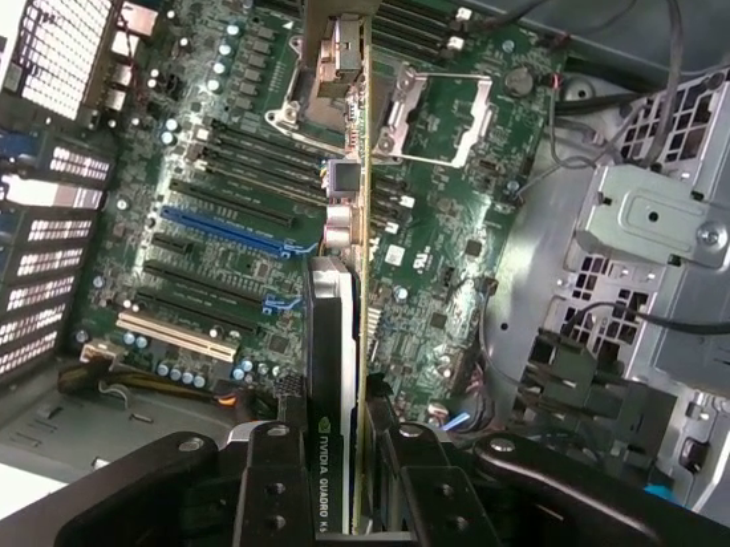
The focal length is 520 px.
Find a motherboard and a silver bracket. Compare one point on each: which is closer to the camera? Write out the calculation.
Motherboard: pixel (213, 222), depth ≈ 37.4 cm
Silver bracket: pixel (643, 215), depth ≈ 30.2 cm
Depths: 30.2 < 37.4
Closer to the camera: silver bracket
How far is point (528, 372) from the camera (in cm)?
33.6
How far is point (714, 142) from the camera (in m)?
0.307
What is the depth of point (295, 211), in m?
0.378
